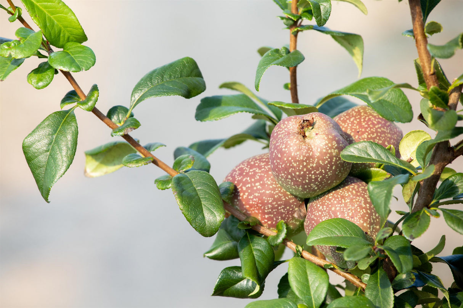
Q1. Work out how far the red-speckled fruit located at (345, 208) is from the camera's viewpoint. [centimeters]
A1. About 33.2 cm.

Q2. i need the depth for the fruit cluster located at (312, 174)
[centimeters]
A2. About 33.1 cm.

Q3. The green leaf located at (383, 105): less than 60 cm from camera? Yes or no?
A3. Yes.

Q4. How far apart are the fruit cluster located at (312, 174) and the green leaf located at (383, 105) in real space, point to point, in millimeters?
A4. About 56 mm.

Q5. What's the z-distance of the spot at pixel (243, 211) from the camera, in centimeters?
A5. About 37.5 cm.

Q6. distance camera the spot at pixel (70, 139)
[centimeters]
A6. About 33.5 cm.

